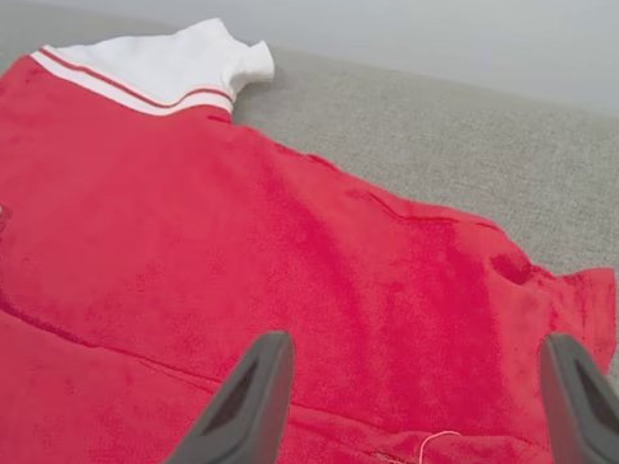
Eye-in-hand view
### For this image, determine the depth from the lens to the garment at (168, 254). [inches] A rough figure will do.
13 in

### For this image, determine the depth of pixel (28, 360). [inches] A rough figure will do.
11 in

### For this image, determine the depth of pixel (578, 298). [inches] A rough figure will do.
10 in

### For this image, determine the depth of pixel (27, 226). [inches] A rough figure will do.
14 in

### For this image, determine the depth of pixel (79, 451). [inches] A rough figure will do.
10 in

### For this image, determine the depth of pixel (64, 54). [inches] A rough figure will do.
17 in

